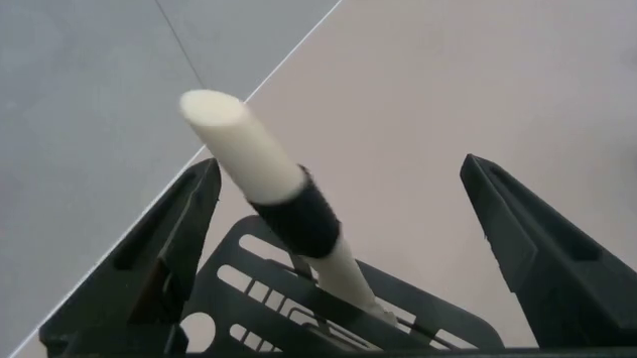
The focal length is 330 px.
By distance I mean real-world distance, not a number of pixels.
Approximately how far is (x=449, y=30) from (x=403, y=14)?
0.125 metres

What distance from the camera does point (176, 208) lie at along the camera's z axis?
0.093 m

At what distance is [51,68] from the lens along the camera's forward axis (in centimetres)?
32.1

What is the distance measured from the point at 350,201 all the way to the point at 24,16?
36.9 cm

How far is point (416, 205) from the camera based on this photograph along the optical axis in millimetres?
376

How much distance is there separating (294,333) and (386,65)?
55.3 centimetres

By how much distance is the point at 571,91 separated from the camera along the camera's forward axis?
45.9 cm

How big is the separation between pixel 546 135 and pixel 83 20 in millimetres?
553

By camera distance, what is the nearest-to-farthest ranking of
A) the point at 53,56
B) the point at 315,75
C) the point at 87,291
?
the point at 87,291 → the point at 53,56 → the point at 315,75

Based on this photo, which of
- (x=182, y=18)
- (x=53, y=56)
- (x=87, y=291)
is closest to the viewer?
(x=87, y=291)

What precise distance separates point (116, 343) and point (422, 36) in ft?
2.259

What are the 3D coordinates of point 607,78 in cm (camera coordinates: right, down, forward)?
(41.8, -14.6, 46.4)

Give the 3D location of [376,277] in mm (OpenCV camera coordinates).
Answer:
(23, 39, 130)

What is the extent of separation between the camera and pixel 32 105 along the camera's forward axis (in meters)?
0.314

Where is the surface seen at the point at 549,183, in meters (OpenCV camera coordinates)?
(0.261, 0.005, 0.362)

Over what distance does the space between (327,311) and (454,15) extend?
0.717m

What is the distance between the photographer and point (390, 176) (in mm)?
411

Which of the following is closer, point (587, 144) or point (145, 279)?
point (145, 279)

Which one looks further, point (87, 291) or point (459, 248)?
point (459, 248)

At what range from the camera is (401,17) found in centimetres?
69.8

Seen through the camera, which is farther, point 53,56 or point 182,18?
point 182,18

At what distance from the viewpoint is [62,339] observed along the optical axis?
6.1 cm

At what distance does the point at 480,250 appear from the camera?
325 millimetres
